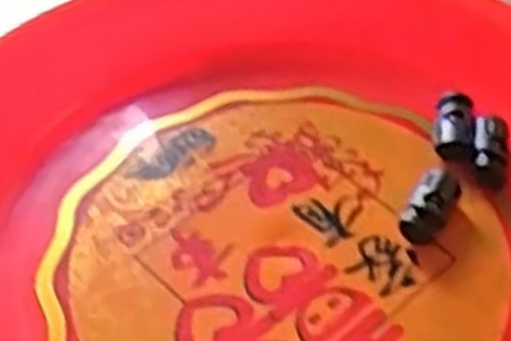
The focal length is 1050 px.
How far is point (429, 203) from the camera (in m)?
0.34
